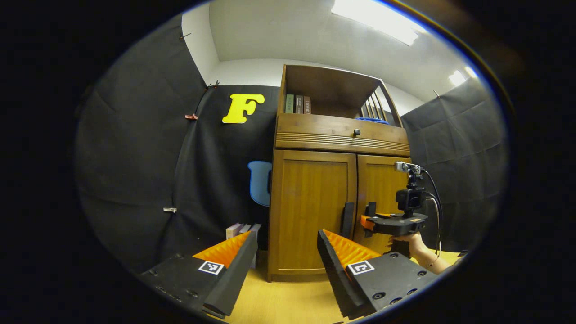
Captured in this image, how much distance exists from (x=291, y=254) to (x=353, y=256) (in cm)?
40.8

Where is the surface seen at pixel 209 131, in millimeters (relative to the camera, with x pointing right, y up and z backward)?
(-531, 254, -876)

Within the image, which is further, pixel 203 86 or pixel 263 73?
pixel 263 73

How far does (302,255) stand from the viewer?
0.39m

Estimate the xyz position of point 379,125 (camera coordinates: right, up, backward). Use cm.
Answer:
(38.3, 17.8, -47.9)

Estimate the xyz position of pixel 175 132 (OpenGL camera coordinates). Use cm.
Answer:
(-70.0, 22.9, -69.7)

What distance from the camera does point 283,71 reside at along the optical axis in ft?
2.01

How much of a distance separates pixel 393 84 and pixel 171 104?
310.1cm

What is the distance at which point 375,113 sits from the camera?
766mm

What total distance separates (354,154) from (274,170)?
276 mm

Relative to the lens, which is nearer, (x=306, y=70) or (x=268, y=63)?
(x=306, y=70)

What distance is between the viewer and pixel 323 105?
0.91 meters

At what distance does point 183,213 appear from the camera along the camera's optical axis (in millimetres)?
715

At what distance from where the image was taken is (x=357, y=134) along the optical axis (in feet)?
1.48

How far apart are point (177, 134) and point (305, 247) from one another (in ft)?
3.22

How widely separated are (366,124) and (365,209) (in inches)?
13.94

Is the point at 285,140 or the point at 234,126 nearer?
the point at 285,140

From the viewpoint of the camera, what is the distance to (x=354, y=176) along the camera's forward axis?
1.420 ft

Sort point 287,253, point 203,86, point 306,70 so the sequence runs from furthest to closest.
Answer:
1. point 203,86
2. point 306,70
3. point 287,253

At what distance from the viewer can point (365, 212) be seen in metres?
0.41

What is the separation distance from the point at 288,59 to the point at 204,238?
9.219 ft

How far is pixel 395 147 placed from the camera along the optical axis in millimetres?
454

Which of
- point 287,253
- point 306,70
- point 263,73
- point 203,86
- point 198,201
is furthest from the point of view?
point 263,73
